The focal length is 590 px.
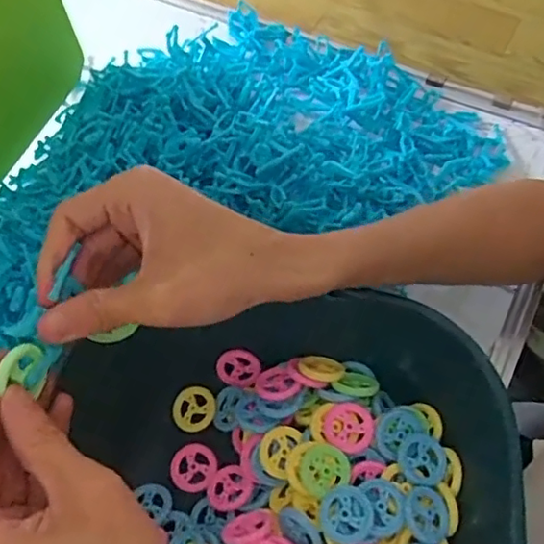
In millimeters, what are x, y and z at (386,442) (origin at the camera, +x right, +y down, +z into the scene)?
(68, 101, 352)

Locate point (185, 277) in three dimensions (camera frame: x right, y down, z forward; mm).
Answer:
(-37, 2, 253)

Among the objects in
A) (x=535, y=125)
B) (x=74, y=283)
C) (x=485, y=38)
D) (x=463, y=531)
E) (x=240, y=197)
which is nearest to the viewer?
(x=74, y=283)

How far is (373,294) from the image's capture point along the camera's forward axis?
34.4 cm

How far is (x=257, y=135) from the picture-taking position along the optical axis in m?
0.47

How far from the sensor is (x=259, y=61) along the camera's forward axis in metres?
0.55

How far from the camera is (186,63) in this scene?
49.1 cm

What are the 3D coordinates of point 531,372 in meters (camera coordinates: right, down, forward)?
(0.296, 0.115, 0.679)

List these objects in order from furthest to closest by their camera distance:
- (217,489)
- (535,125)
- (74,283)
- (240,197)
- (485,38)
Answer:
(485,38) > (535,125) > (240,197) > (217,489) > (74,283)

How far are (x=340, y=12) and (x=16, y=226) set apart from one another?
3.399 feet

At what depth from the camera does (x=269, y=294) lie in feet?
0.92

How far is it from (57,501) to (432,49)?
1.21 metres

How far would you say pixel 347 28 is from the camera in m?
1.28

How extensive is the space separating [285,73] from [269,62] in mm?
20

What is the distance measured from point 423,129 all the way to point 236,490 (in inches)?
12.58

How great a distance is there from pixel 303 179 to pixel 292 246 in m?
0.18

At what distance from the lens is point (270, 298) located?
0.929ft

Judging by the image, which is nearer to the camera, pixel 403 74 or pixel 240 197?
pixel 240 197

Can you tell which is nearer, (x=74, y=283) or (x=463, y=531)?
(x=74, y=283)

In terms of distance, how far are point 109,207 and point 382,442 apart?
8.15 inches

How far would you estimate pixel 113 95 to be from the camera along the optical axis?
1.639ft

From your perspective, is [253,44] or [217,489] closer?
[217,489]

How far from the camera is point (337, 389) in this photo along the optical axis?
36.6 cm
